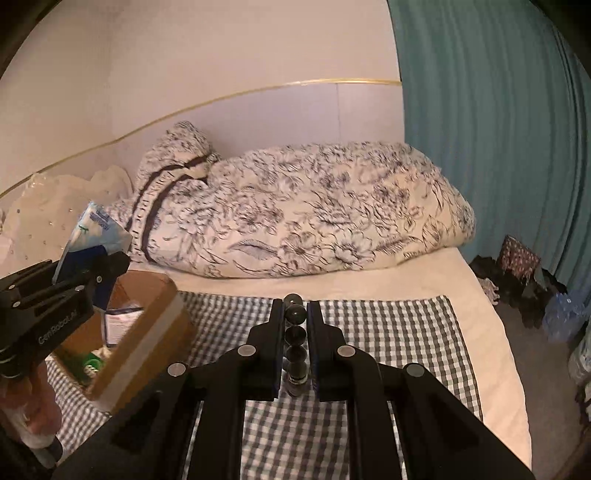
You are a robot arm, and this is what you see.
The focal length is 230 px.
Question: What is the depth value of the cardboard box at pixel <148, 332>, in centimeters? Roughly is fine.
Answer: About 29 cm

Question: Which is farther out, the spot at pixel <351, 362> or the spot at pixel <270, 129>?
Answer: The spot at pixel <270, 129>

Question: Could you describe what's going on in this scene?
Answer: A bed with a cream sheet has a folded floral quilt at the back and a checked cloth spread in front. A gripper reaches in from the bottom, while another black device on the left is near an open cardboard box and holds a blue and clear packet. A teal curtain hangs on the right, with a dark bag and some plastic items on the floor beneath it.

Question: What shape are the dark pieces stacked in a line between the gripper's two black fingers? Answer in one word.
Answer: Round

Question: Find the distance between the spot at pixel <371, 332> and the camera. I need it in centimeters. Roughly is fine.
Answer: About 39 cm

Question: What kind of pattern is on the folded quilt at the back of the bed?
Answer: Dark floral line drawings

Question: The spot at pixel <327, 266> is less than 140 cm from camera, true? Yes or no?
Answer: Yes

